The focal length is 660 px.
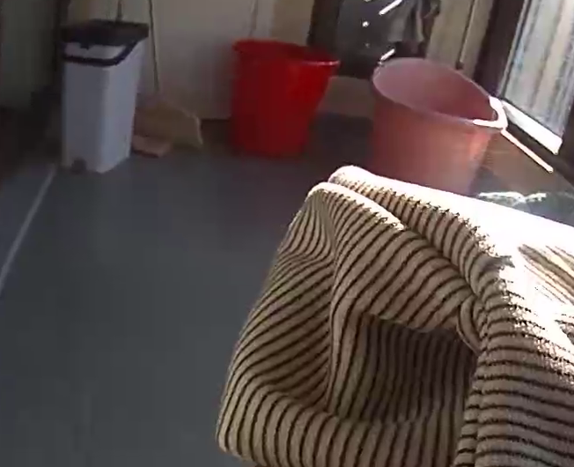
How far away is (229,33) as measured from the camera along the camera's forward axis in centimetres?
216.2

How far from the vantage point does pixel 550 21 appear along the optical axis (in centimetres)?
204.5

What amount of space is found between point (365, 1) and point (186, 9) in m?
0.631

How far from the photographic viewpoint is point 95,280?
131.3cm

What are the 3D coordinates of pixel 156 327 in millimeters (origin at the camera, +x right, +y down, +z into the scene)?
(-246, 168, 1212)

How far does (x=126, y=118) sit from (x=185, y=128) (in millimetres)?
239

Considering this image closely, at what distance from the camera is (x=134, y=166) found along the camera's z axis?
6.081ft

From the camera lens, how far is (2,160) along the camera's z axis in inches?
66.68

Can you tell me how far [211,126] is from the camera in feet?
7.283

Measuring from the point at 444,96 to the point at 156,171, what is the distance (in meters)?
0.963

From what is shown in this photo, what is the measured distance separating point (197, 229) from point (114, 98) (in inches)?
18.29

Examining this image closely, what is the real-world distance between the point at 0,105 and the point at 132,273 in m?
0.929

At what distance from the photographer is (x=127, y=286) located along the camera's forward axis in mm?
1311

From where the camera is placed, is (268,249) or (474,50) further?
(474,50)

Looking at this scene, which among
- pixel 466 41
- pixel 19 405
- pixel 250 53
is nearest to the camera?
pixel 19 405

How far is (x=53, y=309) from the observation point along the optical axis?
3.916 ft

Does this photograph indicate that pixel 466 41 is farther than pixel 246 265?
Yes

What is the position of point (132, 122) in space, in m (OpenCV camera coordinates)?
(-0.452, -0.328, 1.873)

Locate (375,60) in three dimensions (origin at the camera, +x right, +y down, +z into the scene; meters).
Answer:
(0.304, -0.637, 2.345)

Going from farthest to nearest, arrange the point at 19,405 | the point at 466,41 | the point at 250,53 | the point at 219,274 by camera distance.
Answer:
1. the point at 466,41
2. the point at 250,53
3. the point at 219,274
4. the point at 19,405

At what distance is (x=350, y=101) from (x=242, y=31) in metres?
0.480

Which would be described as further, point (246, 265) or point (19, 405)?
point (246, 265)

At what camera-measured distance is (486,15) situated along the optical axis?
2272 millimetres
